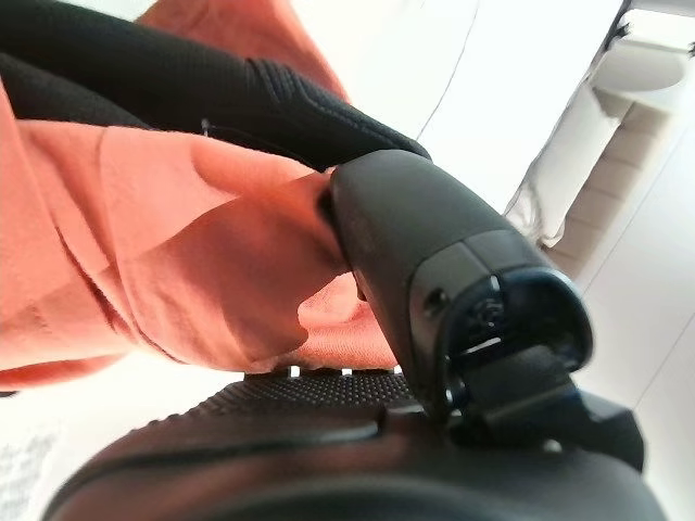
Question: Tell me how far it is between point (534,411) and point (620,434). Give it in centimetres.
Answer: Roughly 1.6cm.

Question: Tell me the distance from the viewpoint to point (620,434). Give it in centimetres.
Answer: It's roughly 5.2cm from the lens.

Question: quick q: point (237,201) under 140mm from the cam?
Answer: yes

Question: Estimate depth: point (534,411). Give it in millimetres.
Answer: Approximately 49mm.

